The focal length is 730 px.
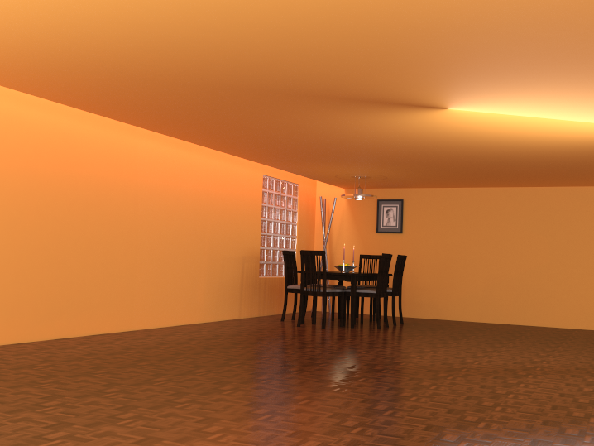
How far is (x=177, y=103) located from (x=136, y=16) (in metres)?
1.76

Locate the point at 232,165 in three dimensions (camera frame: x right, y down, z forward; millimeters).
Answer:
(-726, -638, 8177)

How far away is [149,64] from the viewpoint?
13.1ft

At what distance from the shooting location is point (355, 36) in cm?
338

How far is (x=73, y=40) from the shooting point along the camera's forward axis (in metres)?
3.58

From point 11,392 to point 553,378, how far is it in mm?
3223

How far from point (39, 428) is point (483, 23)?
96.1 inches

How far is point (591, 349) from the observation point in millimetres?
6555

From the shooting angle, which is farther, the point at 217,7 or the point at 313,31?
the point at 313,31

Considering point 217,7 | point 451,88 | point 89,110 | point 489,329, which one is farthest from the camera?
point 489,329

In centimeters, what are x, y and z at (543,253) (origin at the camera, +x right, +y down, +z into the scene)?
(302, 38, 910)

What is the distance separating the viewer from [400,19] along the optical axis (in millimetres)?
3124

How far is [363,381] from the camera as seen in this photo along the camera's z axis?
4253 mm

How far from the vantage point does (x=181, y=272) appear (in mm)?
7272

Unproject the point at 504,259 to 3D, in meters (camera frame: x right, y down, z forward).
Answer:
(2.60, 0.46, 9.28)

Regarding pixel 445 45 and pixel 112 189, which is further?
pixel 112 189

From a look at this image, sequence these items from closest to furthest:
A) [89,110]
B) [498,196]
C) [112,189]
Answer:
1. [89,110]
2. [112,189]
3. [498,196]

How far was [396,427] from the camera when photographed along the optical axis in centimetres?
307

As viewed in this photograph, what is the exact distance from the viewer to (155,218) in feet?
22.5

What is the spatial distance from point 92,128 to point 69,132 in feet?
0.90

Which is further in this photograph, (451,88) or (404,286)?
(404,286)

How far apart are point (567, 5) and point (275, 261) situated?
21.7 feet

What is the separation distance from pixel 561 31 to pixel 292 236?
21.8 ft
